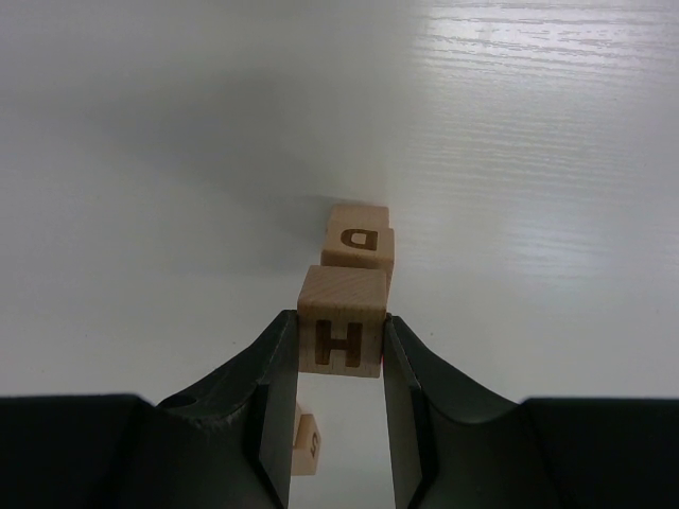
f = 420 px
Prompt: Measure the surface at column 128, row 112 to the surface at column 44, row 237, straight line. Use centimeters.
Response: 10.2 centimeters.

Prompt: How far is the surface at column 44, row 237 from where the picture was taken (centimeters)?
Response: 24.6 centimeters.

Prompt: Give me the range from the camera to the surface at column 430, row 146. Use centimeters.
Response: 20.2 centimeters.

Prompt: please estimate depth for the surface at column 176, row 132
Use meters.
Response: 0.208 meters.

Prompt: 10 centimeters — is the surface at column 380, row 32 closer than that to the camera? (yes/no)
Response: No.

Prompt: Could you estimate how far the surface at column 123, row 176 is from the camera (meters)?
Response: 0.222 meters.

